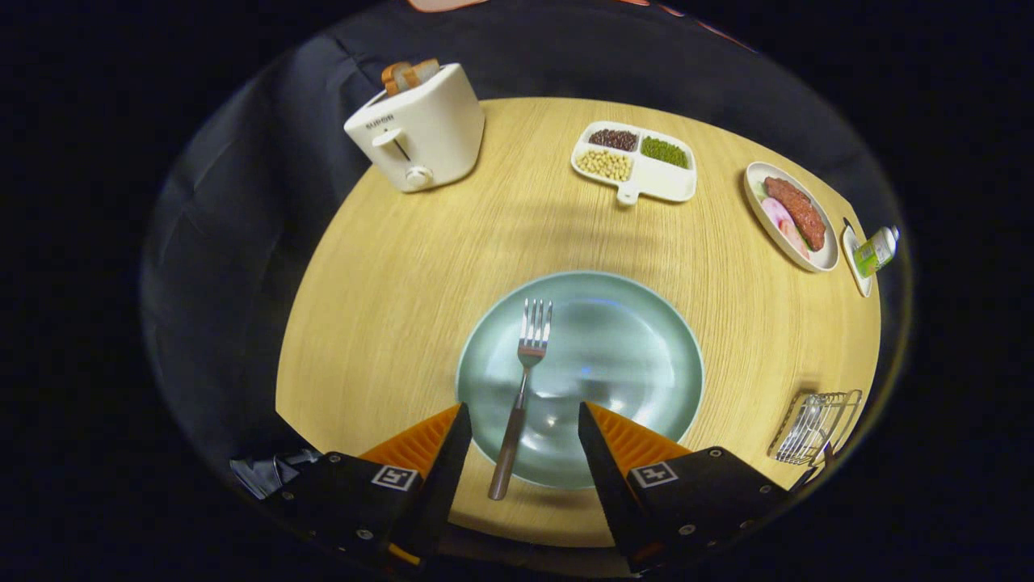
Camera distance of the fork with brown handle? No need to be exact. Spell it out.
two hundred thirty-seven millimetres
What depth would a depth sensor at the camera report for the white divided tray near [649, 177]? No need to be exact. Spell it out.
two hundred seventy-one millimetres
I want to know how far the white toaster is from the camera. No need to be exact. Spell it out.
two hundred twenty-six millimetres
